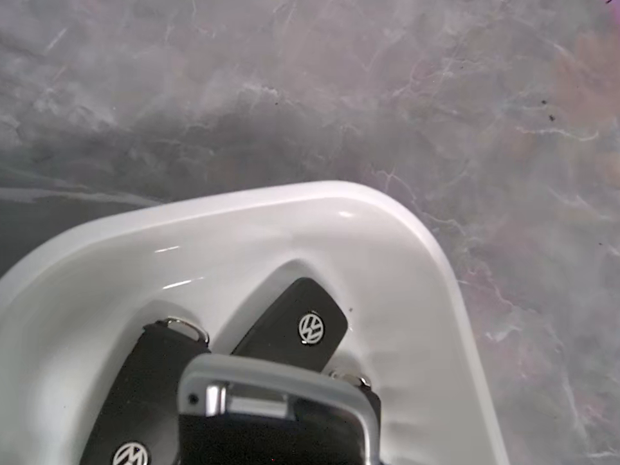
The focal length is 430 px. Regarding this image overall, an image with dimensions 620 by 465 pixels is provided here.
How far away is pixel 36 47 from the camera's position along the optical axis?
0.594ft

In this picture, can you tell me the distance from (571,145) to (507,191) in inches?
3.28

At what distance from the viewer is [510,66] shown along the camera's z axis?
0.32m

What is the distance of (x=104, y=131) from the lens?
186 mm

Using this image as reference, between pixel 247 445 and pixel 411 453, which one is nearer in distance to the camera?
pixel 247 445

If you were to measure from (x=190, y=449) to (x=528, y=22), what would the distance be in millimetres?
372

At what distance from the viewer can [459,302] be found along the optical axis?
16.4cm

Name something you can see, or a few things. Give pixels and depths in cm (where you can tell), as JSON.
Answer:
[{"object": "storage box", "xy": [224, 249]}, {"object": "bench", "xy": [291, 22], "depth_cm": 24.2}, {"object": "car key", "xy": [278, 436], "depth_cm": 8.0}]

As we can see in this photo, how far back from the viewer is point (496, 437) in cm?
15.8

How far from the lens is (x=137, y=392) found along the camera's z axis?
0.15 meters

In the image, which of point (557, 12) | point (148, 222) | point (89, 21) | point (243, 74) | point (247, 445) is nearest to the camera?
point (247, 445)

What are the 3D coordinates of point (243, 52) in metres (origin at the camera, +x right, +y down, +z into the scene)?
(-0.036, -0.087, 0.225)

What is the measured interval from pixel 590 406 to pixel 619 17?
340mm

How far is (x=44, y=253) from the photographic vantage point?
11.1 centimetres

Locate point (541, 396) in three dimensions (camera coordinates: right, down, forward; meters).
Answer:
(0.138, 0.093, 0.265)

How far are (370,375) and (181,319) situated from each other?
0.10 metres

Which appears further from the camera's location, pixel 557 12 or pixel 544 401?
pixel 557 12

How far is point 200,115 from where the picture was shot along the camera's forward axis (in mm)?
207
